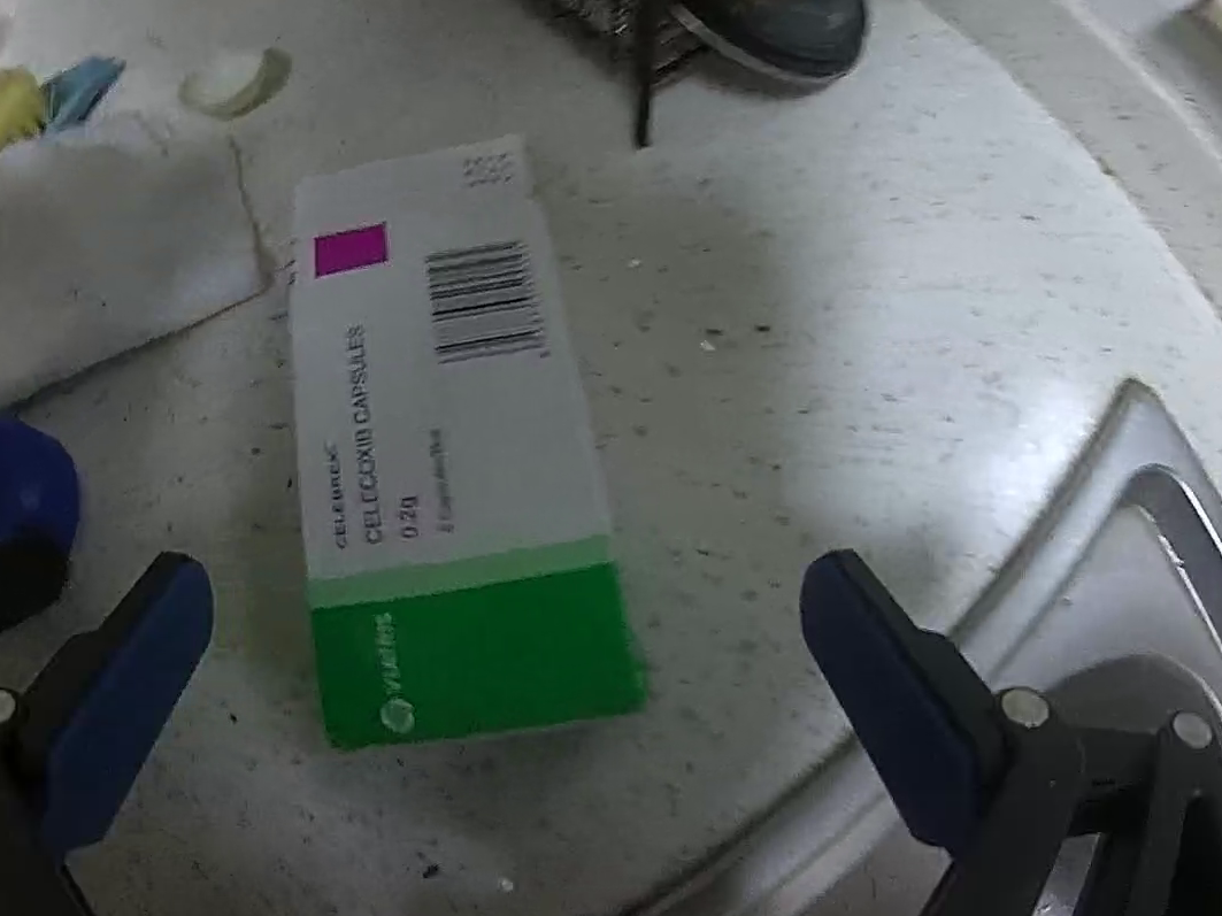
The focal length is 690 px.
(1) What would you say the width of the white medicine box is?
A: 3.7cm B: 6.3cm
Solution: B
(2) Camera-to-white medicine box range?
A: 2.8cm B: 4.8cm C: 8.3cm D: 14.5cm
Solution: D
